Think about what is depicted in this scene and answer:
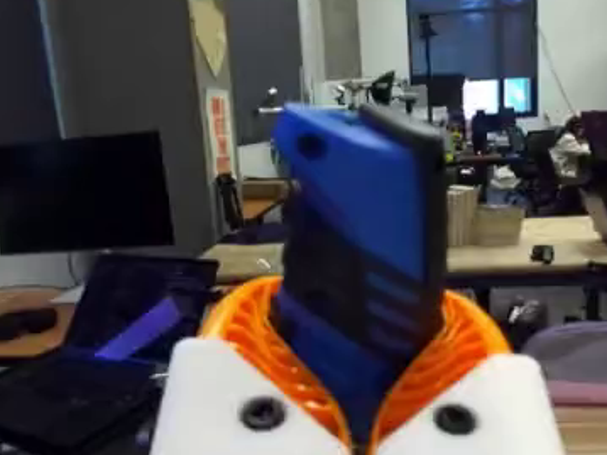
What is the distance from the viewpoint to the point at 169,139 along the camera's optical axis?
3.180 m

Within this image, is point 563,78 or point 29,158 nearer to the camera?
point 29,158

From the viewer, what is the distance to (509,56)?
6.631 m

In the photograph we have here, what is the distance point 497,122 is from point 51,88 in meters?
4.419

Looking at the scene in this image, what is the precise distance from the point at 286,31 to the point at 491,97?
2495mm

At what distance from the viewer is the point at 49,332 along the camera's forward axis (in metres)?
1.633

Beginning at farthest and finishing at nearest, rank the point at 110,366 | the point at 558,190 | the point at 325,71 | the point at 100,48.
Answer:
1. the point at 325,71
2. the point at 558,190
3. the point at 100,48
4. the point at 110,366

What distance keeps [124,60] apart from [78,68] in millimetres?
235

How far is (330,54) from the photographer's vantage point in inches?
258.77

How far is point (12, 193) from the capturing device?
2016 mm

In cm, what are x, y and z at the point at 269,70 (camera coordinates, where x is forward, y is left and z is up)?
(531.1, 27.9, 133.4)

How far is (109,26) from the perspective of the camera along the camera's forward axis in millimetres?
3125

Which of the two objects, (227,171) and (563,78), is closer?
(227,171)

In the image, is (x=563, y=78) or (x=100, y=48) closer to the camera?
(x=100, y=48)

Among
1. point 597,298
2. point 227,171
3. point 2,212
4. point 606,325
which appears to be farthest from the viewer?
point 227,171

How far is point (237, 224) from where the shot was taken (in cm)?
333.9

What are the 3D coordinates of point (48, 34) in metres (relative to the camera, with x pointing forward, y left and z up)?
(3.151, 1.247, 0.946)

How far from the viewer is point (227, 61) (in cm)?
353.1

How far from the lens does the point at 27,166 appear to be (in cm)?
196.2

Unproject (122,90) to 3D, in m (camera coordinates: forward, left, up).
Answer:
(3.173, 0.897, 0.683)

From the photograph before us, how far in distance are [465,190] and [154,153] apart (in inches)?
49.65

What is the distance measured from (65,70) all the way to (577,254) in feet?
8.361

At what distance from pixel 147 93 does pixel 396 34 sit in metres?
4.371
